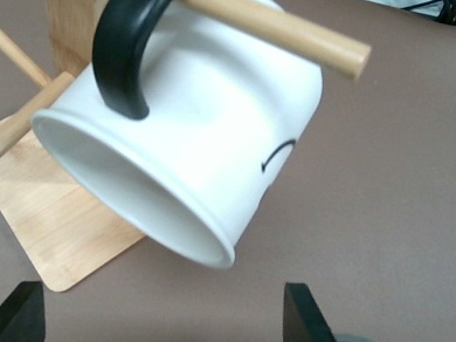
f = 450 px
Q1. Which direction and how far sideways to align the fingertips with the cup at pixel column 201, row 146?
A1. 14 mm to the right

